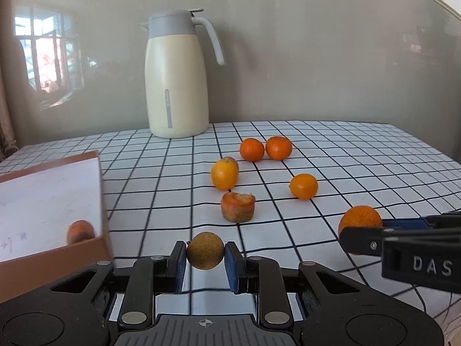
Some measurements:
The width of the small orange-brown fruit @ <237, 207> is 34 mm.
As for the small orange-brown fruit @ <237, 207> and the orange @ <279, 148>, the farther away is the orange.
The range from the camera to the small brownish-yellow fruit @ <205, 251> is 142 mm.
